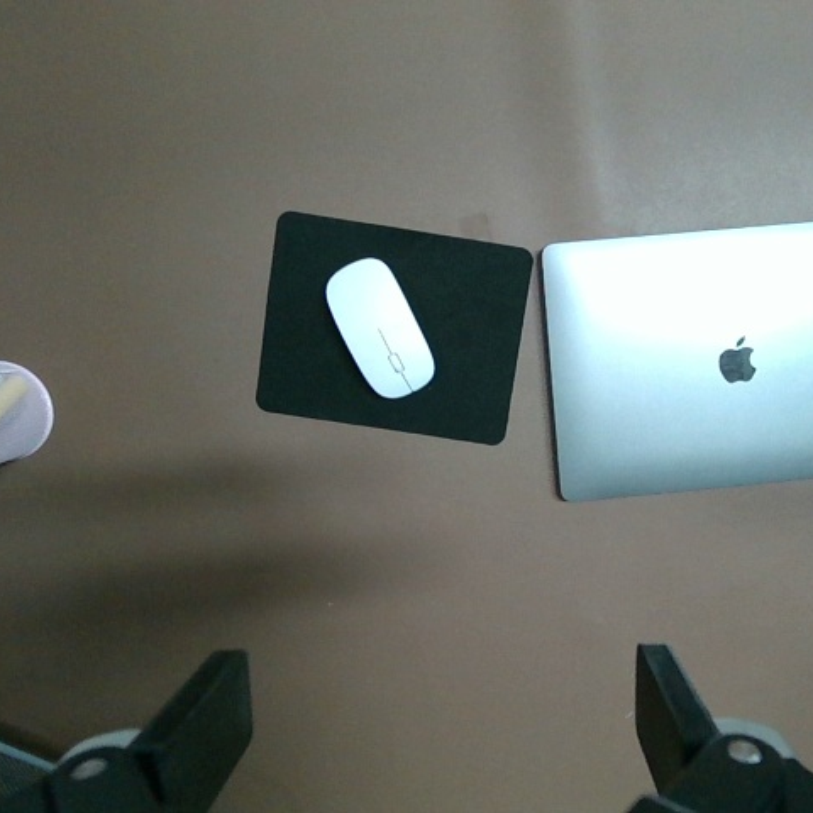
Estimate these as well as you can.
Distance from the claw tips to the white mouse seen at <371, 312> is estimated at 37.8 cm.
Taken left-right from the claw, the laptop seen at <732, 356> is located 20.9 cm to the right.
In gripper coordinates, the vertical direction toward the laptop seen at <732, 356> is up.
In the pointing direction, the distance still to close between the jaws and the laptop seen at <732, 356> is 37.9 cm.
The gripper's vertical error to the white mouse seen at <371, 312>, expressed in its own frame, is 11.0 cm up.
